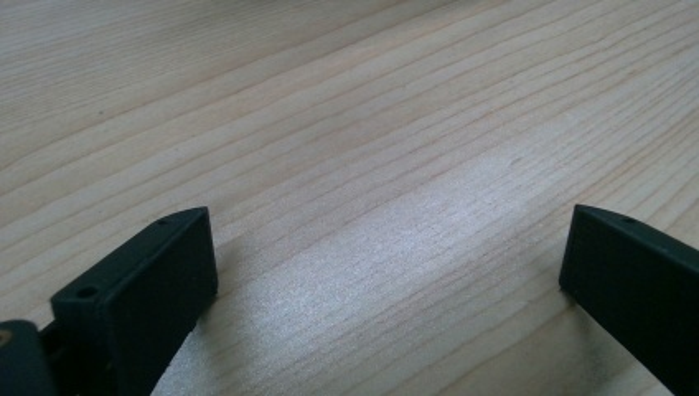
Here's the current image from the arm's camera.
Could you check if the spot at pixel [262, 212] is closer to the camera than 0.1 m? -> no
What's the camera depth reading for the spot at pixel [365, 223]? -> I'd estimate 0.138 m.
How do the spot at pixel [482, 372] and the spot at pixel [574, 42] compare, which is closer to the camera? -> Looks like the spot at pixel [482, 372].
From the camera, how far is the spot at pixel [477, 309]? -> 0.123 m from the camera.
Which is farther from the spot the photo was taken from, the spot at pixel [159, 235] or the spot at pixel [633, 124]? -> The spot at pixel [633, 124] is deeper.
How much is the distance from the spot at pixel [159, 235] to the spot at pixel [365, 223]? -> The distance is about 0.078 m.
